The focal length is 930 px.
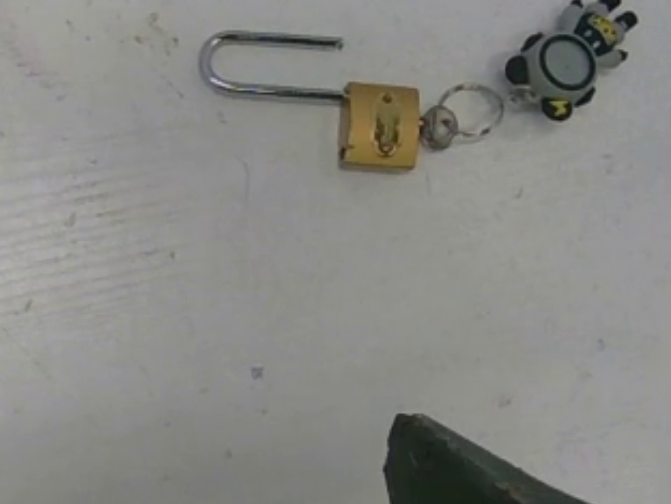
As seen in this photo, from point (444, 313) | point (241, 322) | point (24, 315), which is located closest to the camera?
point (24, 315)

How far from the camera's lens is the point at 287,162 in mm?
348

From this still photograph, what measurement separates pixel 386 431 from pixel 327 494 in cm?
3.1

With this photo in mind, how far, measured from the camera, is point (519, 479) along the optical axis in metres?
0.115

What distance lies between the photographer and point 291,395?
1.117ft

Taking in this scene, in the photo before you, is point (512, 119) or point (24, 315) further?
point (512, 119)

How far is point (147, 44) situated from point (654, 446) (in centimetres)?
24.3

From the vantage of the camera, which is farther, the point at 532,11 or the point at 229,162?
the point at 532,11

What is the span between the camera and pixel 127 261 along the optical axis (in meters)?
0.328

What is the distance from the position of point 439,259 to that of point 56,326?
143 mm

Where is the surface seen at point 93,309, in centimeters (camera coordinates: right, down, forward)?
(-8.6, 2.0, 32.3)

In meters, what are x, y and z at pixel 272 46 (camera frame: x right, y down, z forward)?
(-0.025, -0.075, 0.350)

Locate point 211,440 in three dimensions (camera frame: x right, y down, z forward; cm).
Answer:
(-4.5, 6.8, 33.1)

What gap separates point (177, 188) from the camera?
0.336 m

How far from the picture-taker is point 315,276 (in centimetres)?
34.7

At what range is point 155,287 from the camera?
33.0 centimetres

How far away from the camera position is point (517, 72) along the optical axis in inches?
14.14

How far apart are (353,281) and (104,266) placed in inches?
3.61

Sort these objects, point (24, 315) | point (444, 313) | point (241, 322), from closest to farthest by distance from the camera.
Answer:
point (24, 315)
point (241, 322)
point (444, 313)

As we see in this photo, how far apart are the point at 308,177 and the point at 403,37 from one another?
6.4 cm

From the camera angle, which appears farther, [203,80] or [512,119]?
[512,119]

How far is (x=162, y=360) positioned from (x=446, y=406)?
4.20 inches

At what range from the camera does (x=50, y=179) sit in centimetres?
32.3
